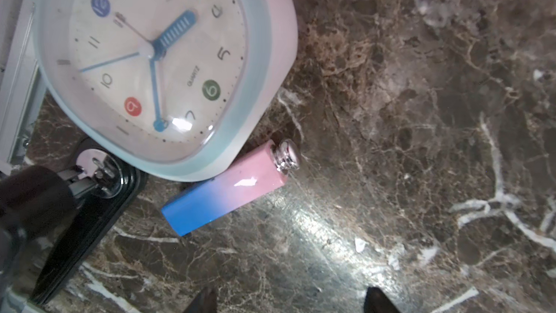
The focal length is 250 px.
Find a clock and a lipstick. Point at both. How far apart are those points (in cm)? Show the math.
Clock: at (158, 48), depth ≈ 9.6 cm
Lipstick: at (227, 187), depth ≈ 12.6 cm
Gap in the image plane ≈ 5.6 cm
Depth gap = 12.6 − 9.6 = 3.0 cm
Distance = √(gap in the image plane² + depth gap²) = √(5.6² + 3.0²) = 6.4 cm
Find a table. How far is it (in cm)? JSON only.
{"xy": [444, 130], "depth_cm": 12.6}
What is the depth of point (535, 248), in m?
0.141
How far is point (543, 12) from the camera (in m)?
0.106
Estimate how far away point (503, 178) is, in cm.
13.0
